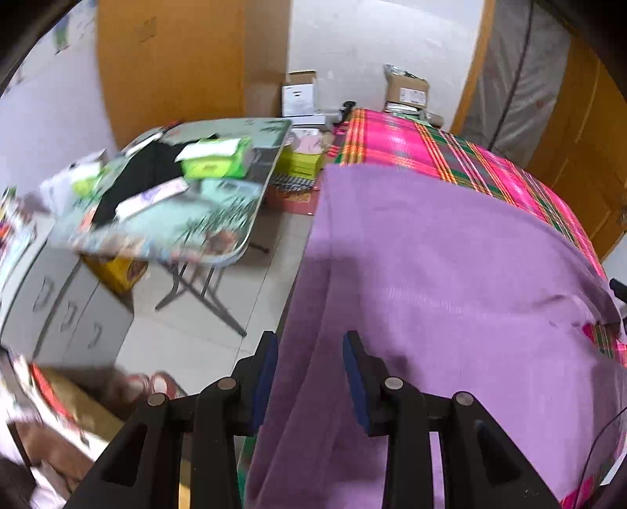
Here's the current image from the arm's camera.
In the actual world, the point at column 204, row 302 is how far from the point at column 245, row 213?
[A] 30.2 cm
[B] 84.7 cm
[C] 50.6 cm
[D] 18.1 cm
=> [C]
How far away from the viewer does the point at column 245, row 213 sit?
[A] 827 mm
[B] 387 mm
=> [B]
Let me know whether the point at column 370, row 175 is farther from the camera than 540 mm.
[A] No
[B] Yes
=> [A]
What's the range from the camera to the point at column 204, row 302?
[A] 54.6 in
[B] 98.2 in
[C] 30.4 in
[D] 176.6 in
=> [C]
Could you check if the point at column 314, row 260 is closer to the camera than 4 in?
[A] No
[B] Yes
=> [A]
